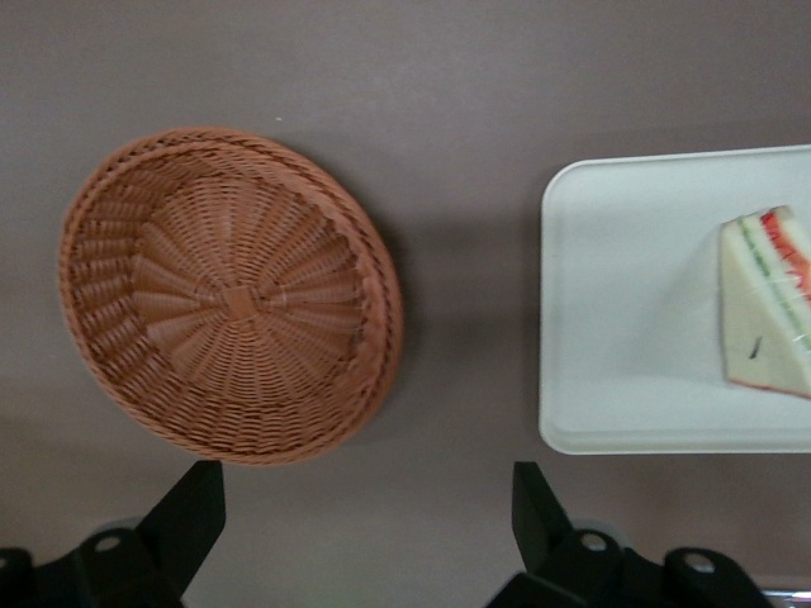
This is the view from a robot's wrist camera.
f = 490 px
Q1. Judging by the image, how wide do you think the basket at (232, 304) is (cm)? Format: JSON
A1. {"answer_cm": 28.8}

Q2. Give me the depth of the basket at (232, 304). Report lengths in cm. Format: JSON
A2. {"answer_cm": 44.5}

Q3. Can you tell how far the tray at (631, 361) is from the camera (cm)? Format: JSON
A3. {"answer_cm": 43.6}

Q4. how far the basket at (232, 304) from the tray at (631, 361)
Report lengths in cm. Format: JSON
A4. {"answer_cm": 36.2}

